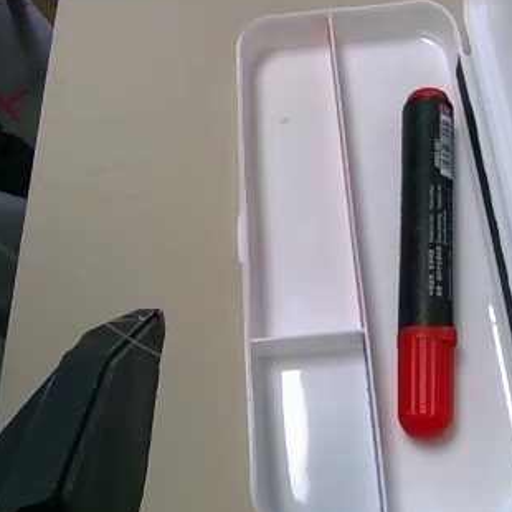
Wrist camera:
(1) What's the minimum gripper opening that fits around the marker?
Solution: 1.6 centimeters
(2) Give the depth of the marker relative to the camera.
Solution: 20.5 centimeters
